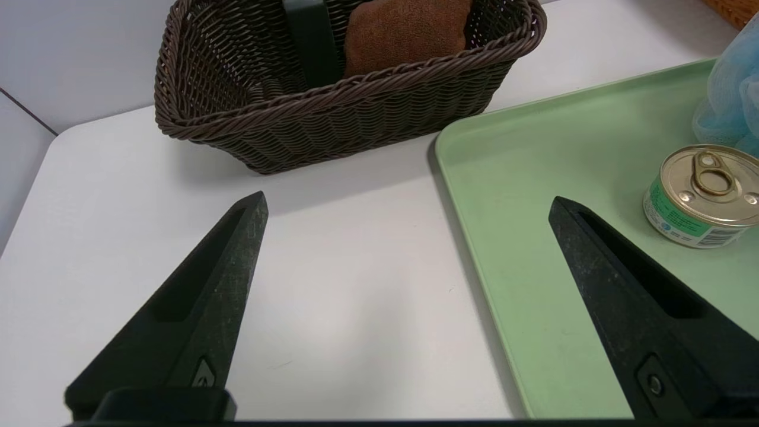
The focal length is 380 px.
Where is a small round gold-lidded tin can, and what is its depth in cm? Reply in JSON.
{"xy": [699, 196], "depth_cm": 24.7}
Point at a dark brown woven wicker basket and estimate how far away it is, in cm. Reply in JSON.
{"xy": [355, 112], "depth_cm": 29.9}
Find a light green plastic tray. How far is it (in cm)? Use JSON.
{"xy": [533, 178], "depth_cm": 31.6}
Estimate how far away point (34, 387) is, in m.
0.287
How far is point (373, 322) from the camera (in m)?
0.274
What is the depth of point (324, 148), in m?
0.344
